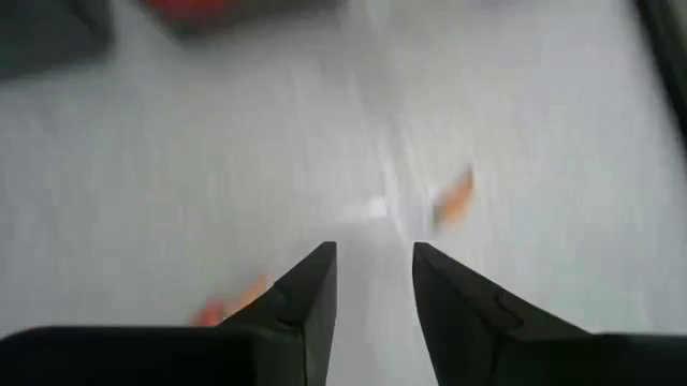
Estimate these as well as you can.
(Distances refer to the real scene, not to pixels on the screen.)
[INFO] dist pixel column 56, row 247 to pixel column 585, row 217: 477mm.
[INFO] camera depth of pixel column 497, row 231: 309mm.
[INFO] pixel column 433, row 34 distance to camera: 327mm.
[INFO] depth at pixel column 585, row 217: 309mm.
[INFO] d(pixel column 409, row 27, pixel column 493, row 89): 98mm.
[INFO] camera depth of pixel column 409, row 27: 328mm.
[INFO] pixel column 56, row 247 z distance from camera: 310mm.
